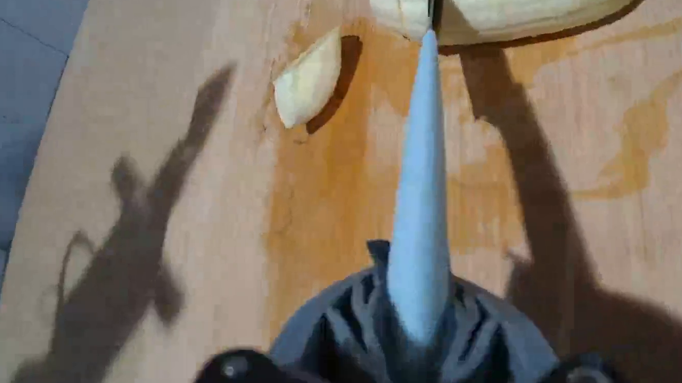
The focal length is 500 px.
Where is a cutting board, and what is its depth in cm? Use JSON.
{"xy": [621, 204], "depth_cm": 14.7}
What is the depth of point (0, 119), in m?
1.879
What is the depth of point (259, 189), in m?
0.224
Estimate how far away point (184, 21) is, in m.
0.353
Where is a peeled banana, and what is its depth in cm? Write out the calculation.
Location: (301, 91)
Edges: (277, 111), (341, 56)
Span in pixels = sqrt((341 - 277)**2 + (111 - 56)**2) = 84 px
Physical span ~ 3.6 cm
Distance = focal length * physical span / span in pixels = 500 * 3.6 / 84 = 21.4 cm
